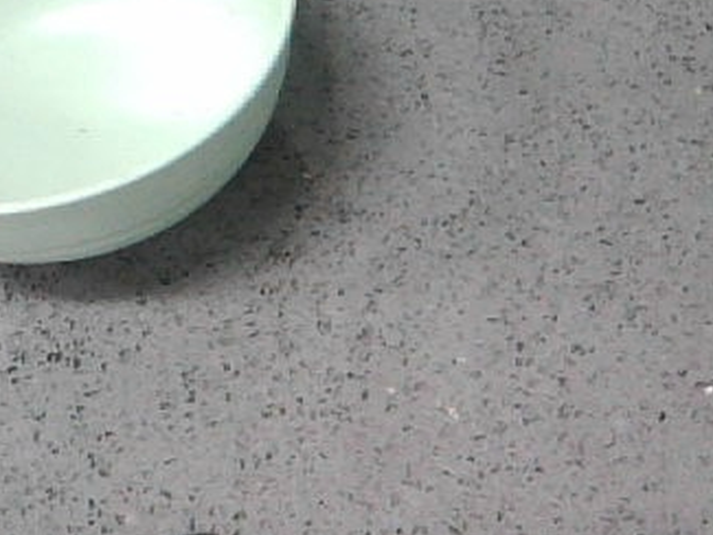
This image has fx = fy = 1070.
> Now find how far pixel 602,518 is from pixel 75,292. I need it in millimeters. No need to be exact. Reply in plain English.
I'd say 149 millimeters.
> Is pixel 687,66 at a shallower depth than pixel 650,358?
No
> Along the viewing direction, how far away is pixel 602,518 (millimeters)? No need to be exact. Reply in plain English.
I'd estimate 247 millimeters.
